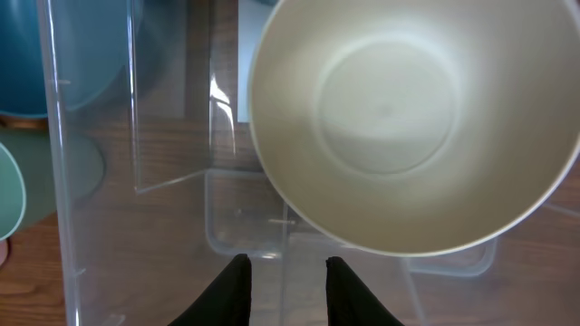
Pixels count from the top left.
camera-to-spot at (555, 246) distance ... 239 mm
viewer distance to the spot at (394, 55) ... 207 mm
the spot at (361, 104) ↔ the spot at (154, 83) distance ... 168 mm
